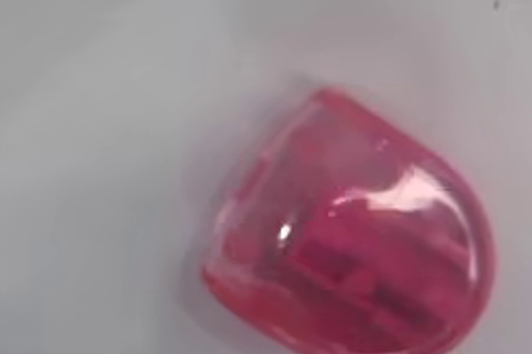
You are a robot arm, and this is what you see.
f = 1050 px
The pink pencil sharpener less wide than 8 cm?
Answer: Yes.
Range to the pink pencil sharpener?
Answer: Close to 15 cm.
